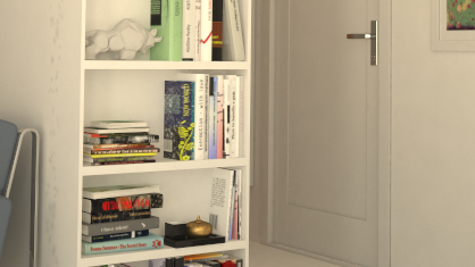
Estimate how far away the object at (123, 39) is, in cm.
356.1
